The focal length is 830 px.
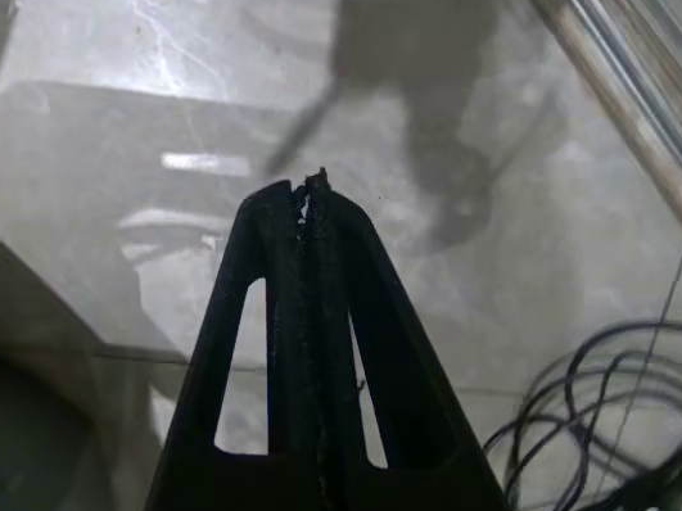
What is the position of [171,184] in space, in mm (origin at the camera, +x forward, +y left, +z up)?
(564, 118, 50)

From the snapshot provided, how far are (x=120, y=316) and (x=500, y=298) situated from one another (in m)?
0.279

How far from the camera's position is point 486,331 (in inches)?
24.65

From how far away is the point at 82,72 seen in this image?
52.2 cm

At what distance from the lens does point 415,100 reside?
0.549 m

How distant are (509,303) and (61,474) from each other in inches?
13.10

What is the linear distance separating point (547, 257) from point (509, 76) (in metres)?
0.133

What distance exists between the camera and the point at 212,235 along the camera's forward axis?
582 mm

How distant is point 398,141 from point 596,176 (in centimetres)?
13.2

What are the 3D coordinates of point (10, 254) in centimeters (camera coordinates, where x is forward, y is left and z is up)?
(58.4, 24.4, 0.1)

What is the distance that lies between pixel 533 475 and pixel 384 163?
11.29 inches

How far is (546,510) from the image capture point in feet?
2.293

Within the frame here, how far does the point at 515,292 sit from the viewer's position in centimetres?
61.2

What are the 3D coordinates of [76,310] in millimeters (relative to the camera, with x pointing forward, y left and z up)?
(607, 201, -41)

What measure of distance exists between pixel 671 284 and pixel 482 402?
15.8 centimetres

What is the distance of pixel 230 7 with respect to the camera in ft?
1.697

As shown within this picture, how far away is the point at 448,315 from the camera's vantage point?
618 millimetres

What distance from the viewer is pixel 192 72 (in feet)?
1.738
